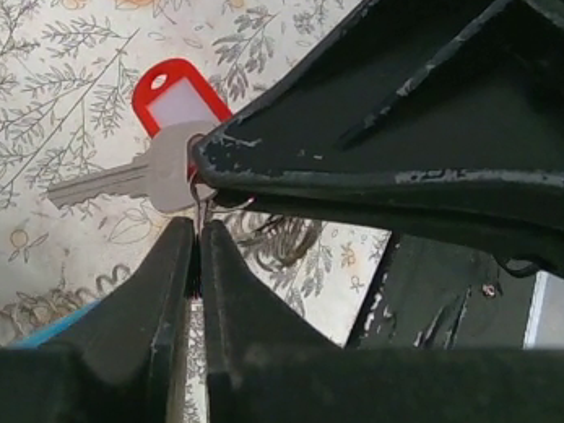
### Identify the one closer to the camera: pixel (353, 246) or pixel (208, 305).
A) pixel (353, 246)
B) pixel (208, 305)
B)

### How far from the camera would you say pixel (485, 316) is?
A) 210 millimeters
B) 444 millimeters
B)

### farther from camera: pixel (304, 70) or pixel (392, 279)?
A) pixel (304, 70)
B) pixel (392, 279)
B)

### Distance between pixel (353, 246) and pixel (208, 305) please
A) 313 millimeters
B) 1402 millimeters
C) 148 millimeters
D) 662 millimeters
A)

